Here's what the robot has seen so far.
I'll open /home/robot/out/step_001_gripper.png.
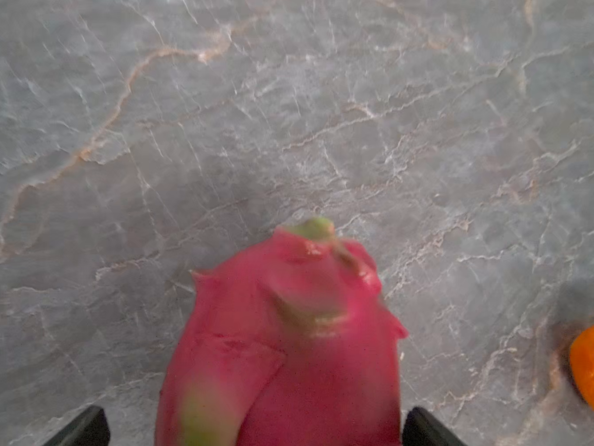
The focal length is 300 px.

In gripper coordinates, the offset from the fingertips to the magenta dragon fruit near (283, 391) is zero inches to the right, one inch up and zero inches back.
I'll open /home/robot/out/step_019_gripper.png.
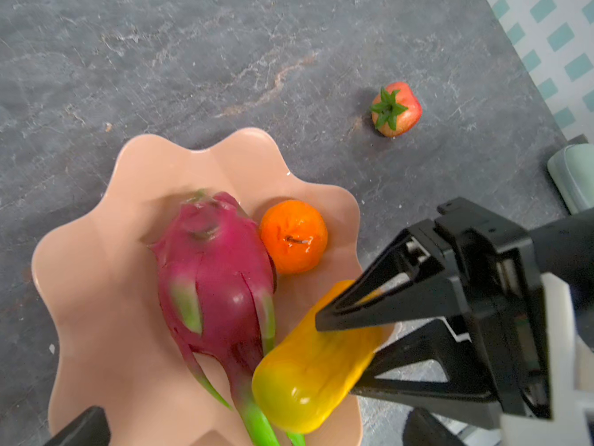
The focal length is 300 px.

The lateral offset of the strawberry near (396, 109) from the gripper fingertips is seven inches to the right.
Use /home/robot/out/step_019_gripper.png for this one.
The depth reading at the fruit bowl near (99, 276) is eight inches.
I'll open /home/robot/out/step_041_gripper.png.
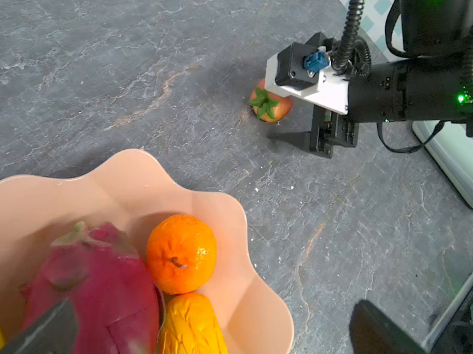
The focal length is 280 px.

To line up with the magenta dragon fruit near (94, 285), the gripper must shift left.
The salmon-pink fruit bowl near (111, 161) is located seven inches from the end effector's fingertips.
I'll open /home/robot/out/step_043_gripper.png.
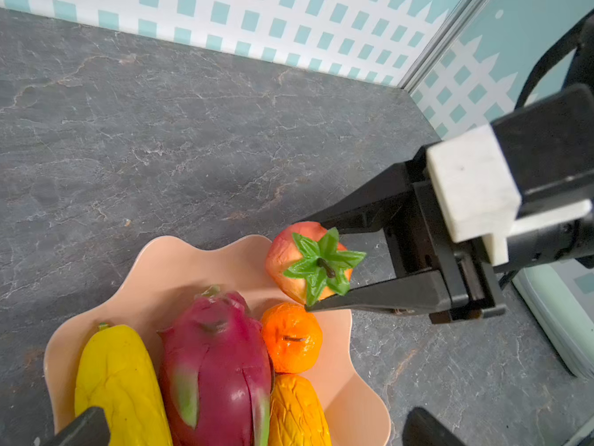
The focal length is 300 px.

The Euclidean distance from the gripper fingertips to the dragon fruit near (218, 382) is four inches.
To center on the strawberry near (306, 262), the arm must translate right.
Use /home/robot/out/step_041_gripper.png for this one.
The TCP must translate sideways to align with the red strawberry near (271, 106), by three inches to the right.
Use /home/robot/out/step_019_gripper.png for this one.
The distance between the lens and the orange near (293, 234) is nine inches.
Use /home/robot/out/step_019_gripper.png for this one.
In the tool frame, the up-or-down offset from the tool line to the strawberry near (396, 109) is three inches up.
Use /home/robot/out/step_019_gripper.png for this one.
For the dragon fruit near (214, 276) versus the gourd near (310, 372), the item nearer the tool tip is the gourd.
